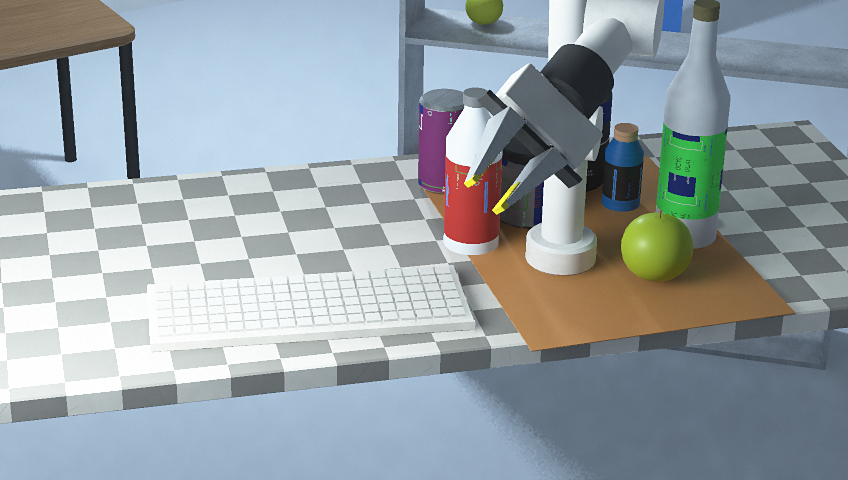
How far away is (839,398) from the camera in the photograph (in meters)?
3.430

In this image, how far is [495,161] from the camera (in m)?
2.123

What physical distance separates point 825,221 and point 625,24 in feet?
2.056

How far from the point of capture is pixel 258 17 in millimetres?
5139

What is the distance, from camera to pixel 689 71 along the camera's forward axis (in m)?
2.108

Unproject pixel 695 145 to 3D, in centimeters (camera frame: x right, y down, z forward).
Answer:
(32.0, -11.1, 212.9)

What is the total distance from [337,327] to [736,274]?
1.610 feet

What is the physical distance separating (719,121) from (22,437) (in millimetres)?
1647

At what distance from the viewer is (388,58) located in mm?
4886

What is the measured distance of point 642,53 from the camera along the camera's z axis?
1.771m

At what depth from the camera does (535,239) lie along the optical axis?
83.97 inches

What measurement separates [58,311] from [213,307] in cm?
17.8

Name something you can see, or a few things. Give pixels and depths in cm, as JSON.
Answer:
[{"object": "bottle", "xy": [477, 201], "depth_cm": 213.6}]

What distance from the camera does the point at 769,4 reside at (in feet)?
17.398

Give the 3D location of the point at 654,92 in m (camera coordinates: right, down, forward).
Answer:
(0.600, -0.384, 4.712)

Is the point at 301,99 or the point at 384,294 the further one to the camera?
the point at 301,99

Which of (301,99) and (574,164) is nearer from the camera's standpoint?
(574,164)

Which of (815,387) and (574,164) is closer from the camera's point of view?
(574,164)
